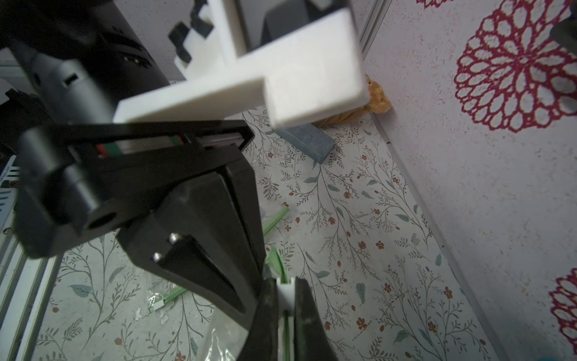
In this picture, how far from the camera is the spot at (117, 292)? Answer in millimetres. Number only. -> 317
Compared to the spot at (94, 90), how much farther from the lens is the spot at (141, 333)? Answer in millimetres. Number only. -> 212
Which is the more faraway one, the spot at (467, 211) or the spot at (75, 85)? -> spot at (467, 211)
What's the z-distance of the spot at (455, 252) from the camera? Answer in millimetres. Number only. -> 460
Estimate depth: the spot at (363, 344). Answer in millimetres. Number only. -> 336
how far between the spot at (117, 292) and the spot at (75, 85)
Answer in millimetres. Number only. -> 357
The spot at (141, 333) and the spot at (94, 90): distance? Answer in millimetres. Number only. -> 354
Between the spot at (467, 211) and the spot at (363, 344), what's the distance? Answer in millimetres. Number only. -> 338
